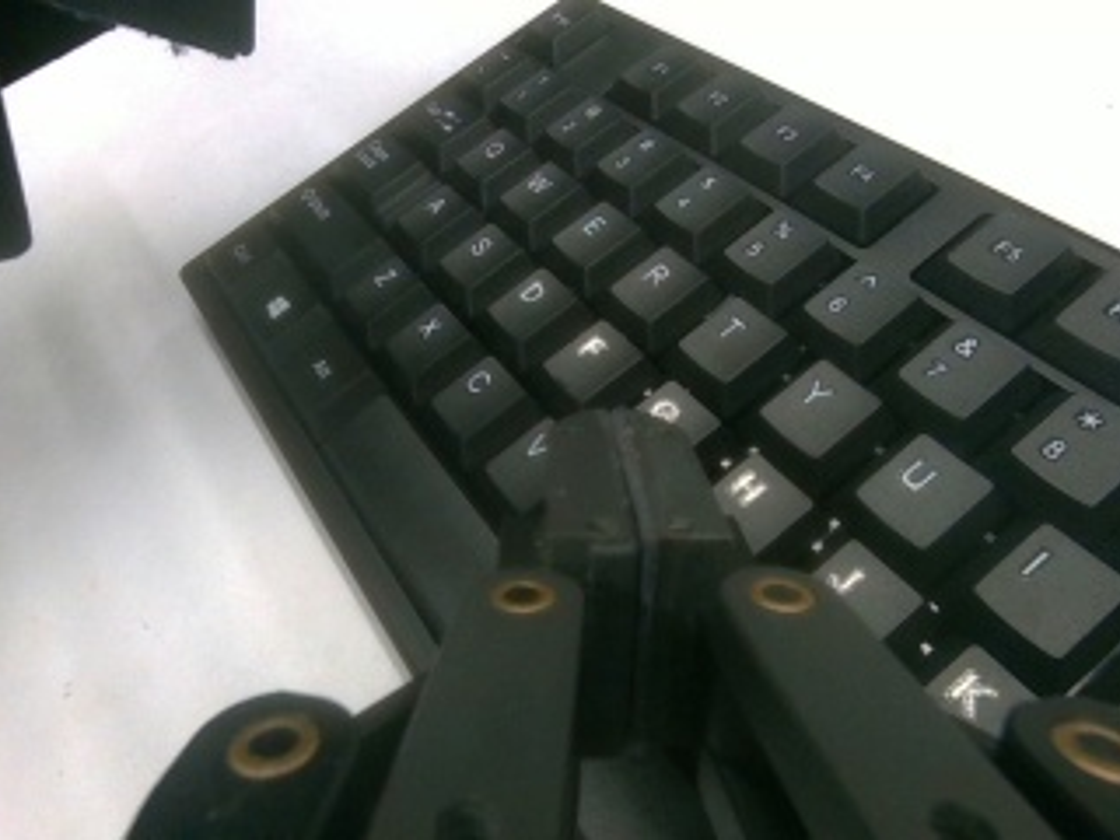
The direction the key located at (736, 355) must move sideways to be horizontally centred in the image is left.
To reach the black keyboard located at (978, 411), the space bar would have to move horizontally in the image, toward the right.
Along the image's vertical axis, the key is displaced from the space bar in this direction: up.
